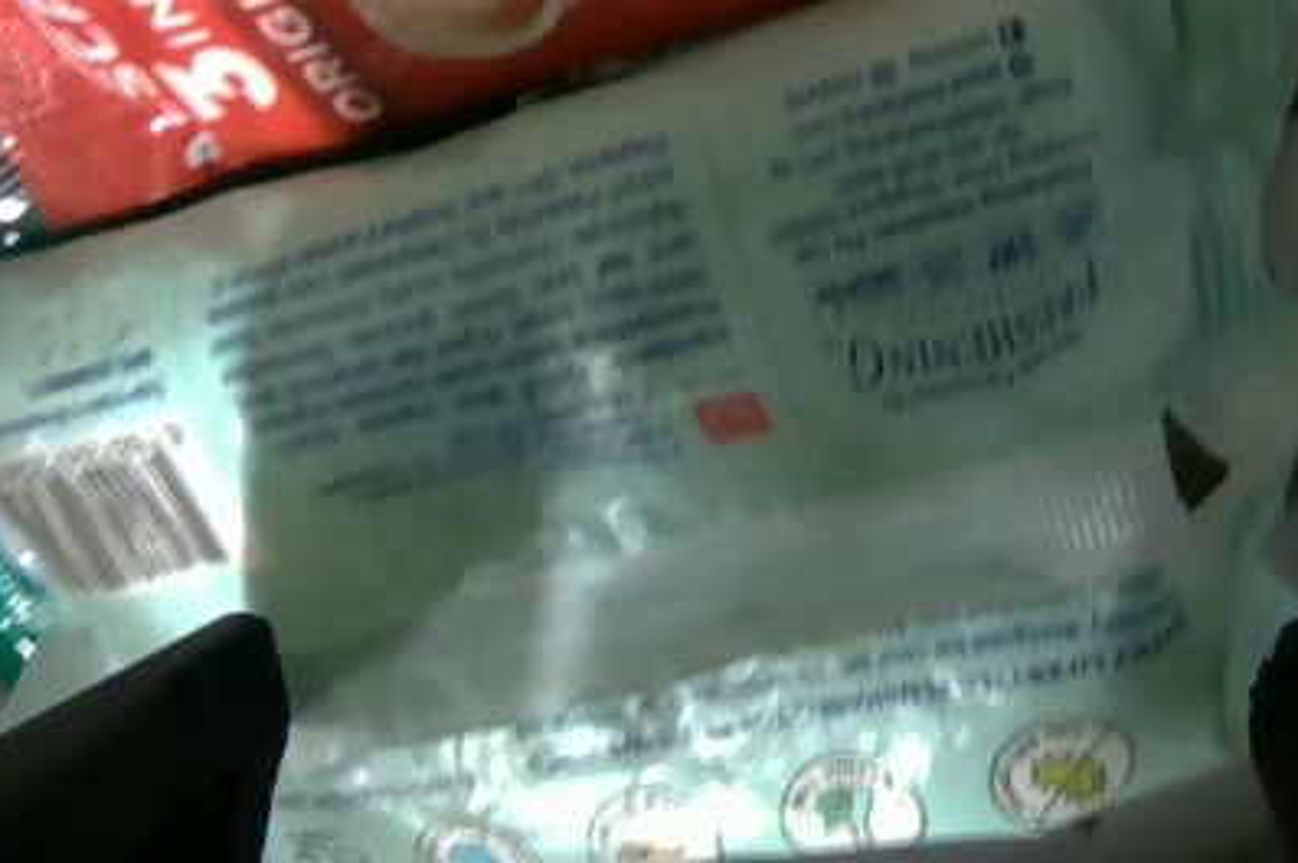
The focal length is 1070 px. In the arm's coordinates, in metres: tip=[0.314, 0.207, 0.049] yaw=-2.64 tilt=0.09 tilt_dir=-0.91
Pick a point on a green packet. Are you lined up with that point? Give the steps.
Green packet: at (639, 387)
Spot straight below the gripper: (748, 678)
Offset right in the image: about -0.008 m
Offset up in the image: about 0.029 m
Image right, in the arm's axes = (cos(yaw), sin(yaw)) = (cos(-2.64), sin(-2.64)) = (-0.877, -0.481)
Image up, in the arm's axes = (-sin(yaw), cos(yaw)) = (0.481, -0.877)
Move = offset right * image right + offset up * image up = -0.008 * (-0.877, -0.481) + 0.029 * (0.481, -0.877) = (0.021, -0.022) m
Goal = tip + move = (0.314, 0.207) + (0.021, -0.022) = (0.335, 0.185) m
Distance to move = sqrt(0.021^2 + (-0.022)^2) = 0.030 m
Lined up (within 0.02 m)? 0.030 >= 0.02, so no
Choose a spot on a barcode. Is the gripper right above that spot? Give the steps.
Barcode: at (102, 508)
Spot straight below the gripper: (748, 678)
Offset right in the image: about -0.057 m
Offset up in the image: about 0.015 m
Image right, in the arm's axes = (cos(yaw), sin(yaw)) = (cos(-2.64), sin(-2.64)) = (-0.877, -0.481)
Image up, in the arm's axes = (-sin(yaw), cos(yaw)) = (0.481, -0.877)
Move = offset right * image right + offset up * image up = -0.057 * (-0.877, -0.481) + 0.015 * (0.481, -0.877) = (0.057, 0.014) m
Goal = tip + move = (0.314, 0.207) + (0.057, 0.014) = (0.371, 0.221) m
Distance to move = sqrt(0.057^2 + 0.014^2) = 0.059 m
Lined up (within 0.02 m)? 0.059 >= 0.02, so no
